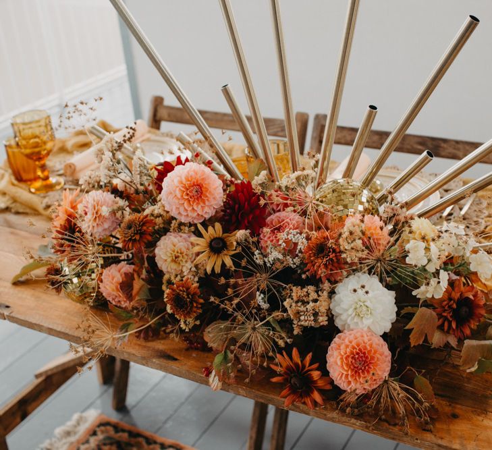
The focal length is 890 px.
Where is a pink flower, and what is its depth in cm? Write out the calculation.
Pixel: (358, 360)
Opposite edges: (327, 353), (390, 367)
Size in the image = √((390 − 327)² + (367 − 353)²) = 65 px
Physical size ≈ 8.5 cm
Depth = focal length × physical size ÷ size in the image = 890 × 8.5 ÷ 65 = 116.4 cm
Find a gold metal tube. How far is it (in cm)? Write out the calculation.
Pixel: (421, 99)
Opposite edges: (363, 184), (475, 17)
Size in the image = √((475 − 363)² + (184 − 17)²) = 201 px
Physical size ≈ 28.6 cm
Depth = focal length × physical size ÷ size in the image = 890 × 28.6 ÷ 201 = 126.6 cm
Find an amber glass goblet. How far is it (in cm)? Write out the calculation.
Pixel: (37, 146)
Opposite edges: (28, 111), (47, 191)
Size in the image = √((47 − 28)² + (191 − 111)²) = 82 px
Physical size ≈ 17.3 cm
Depth = focal length × physical size ÷ size in the image = 890 × 17.3 ÷ 82 = 187.8 cm
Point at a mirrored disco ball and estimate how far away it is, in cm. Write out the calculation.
Pixel: (347, 198)
Opposite edges: (316, 191), (377, 204)
Size in the image = √((377 − 316)² + (204 − 191)²) = 62 px
Physical size ≈ 9.2 cm
Depth = focal length × physical size ÷ size in the image = 890 × 9.2 ÷ 62 = 132.1 cm
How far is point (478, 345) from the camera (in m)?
1.193
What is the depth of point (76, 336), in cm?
139.8
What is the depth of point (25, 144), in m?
1.850
